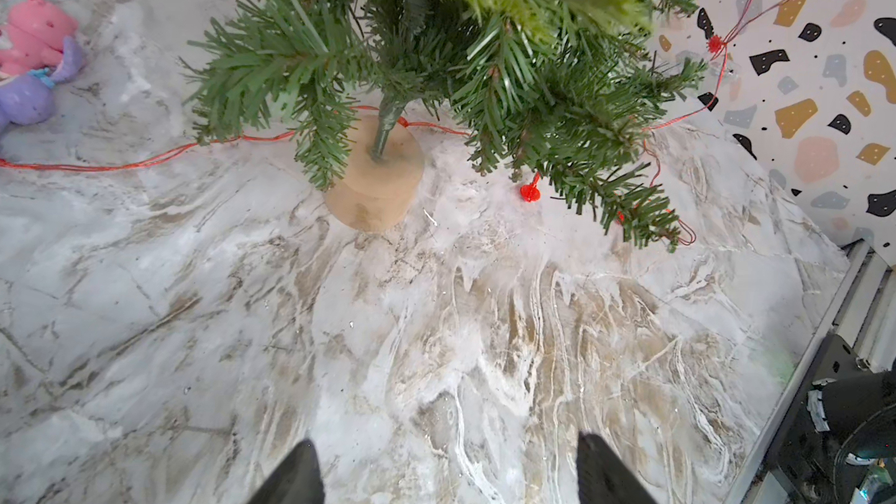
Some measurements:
distance from fingertips to the pink toy seen at (22,46)?
Options: 39 centimetres | 25 centimetres
39 centimetres
